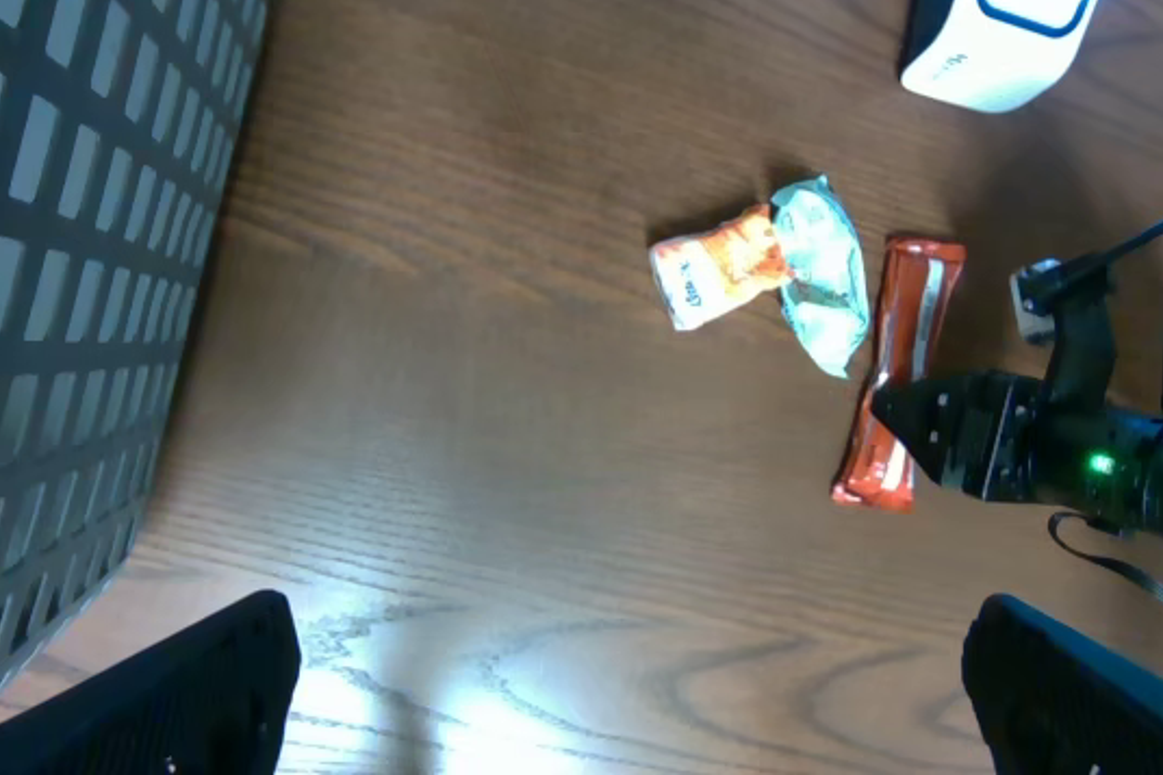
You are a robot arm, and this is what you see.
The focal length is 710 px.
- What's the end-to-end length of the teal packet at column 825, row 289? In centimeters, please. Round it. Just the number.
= 12
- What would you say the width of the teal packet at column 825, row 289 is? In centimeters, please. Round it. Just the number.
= 4
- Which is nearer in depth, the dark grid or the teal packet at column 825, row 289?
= dark grid
